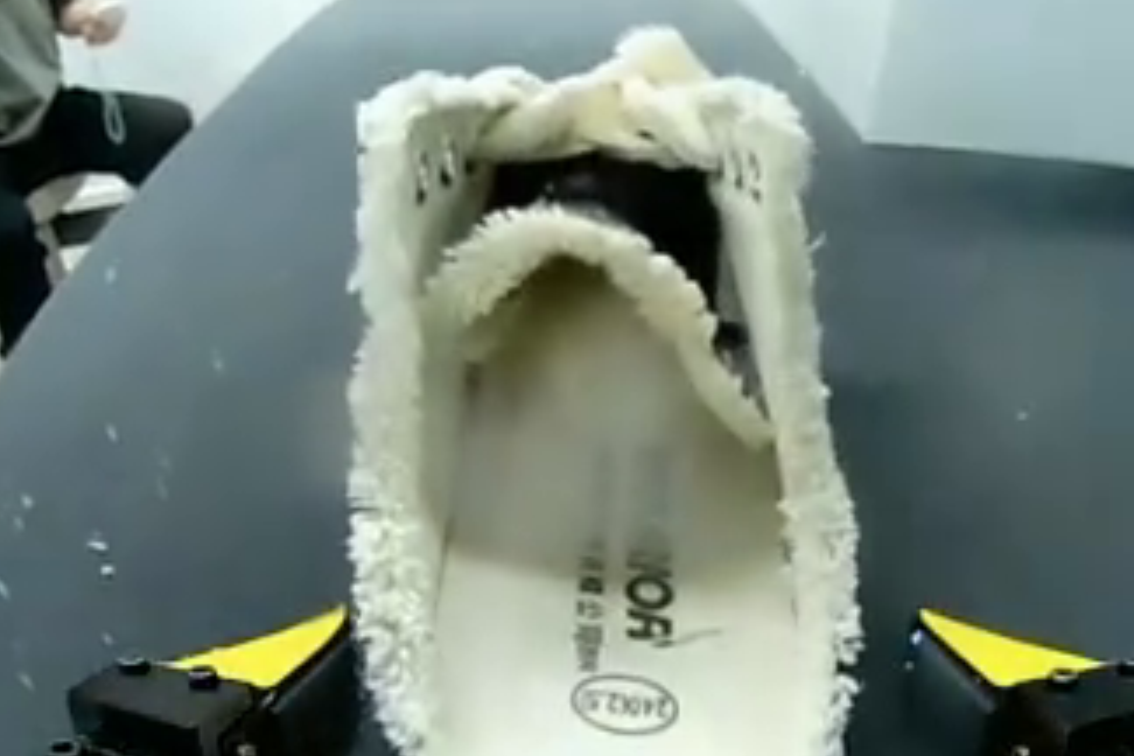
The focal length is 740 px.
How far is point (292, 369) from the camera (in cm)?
21.6
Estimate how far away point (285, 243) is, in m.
0.270
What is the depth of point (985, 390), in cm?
21.7
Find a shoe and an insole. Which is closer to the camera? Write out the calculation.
Shoe: at (603, 516), depth ~ 14.6 cm
Insole: at (617, 656), depth ~ 12.0 cm
Comparison: 12.0 < 14.6
Answer: insole
